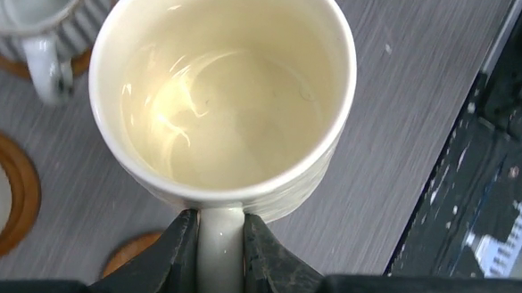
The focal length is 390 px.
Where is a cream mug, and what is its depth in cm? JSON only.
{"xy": [223, 67], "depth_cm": 18.3}
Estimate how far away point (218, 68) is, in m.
0.183
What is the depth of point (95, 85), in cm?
12.9
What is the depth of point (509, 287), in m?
0.034
